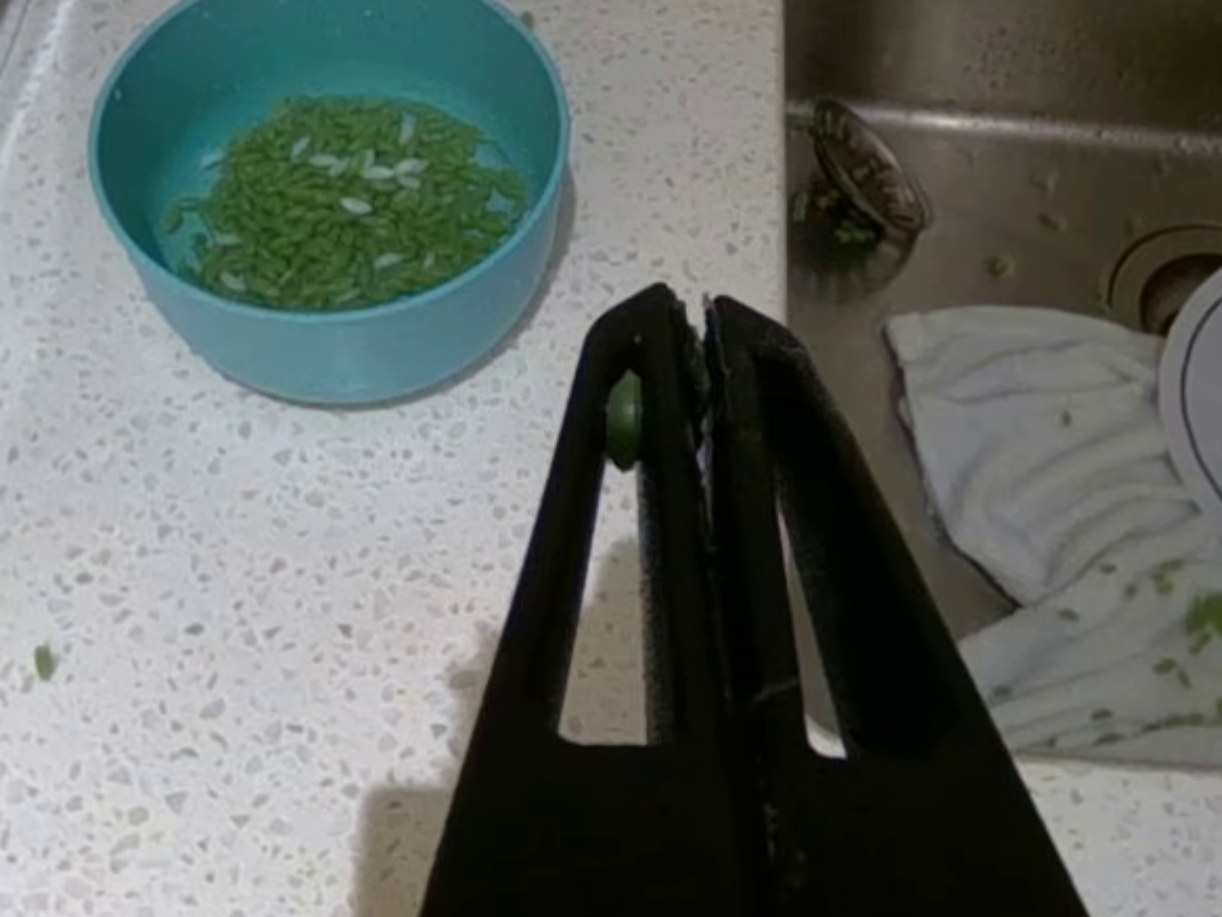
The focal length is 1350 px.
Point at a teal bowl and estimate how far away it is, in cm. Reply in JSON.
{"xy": [333, 26], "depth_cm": 36.0}
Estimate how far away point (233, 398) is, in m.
0.341
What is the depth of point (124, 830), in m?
0.286
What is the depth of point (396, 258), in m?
0.350
